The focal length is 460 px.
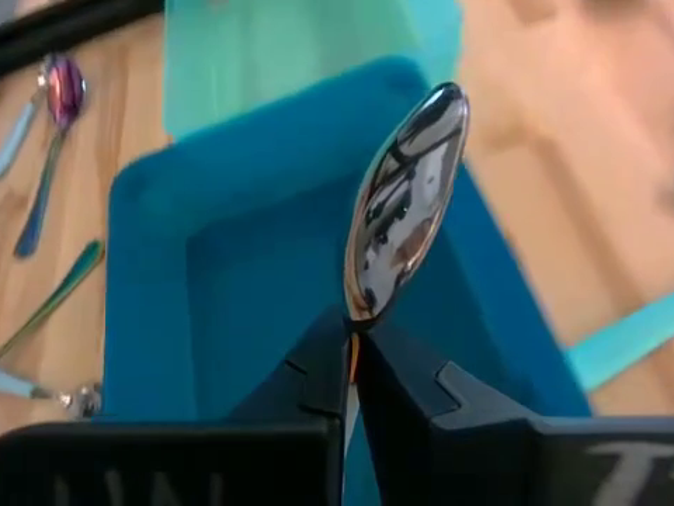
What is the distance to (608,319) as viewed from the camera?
8.74 inches

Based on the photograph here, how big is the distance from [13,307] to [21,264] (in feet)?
0.120

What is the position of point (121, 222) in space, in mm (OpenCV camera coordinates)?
(-122, -17, 253)

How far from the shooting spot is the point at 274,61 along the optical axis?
14.86 inches

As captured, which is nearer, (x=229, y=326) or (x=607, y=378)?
(x=607, y=378)

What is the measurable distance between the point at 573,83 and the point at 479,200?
0.149 m

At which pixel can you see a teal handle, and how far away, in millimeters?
(663, 318), 208 millimeters

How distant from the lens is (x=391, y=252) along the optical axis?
8.8 cm

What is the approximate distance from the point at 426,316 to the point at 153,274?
0.523 ft

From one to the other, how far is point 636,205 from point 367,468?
193 mm

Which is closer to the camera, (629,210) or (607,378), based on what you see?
(607,378)

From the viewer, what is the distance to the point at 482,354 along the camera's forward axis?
227 millimetres

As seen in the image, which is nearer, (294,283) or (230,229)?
(294,283)

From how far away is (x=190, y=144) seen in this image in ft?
0.845

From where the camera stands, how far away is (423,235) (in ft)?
0.291

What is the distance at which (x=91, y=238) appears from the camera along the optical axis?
0.338 meters

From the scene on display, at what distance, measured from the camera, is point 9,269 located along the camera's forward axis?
0.345m

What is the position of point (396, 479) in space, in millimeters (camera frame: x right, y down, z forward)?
(10, 37, 75)
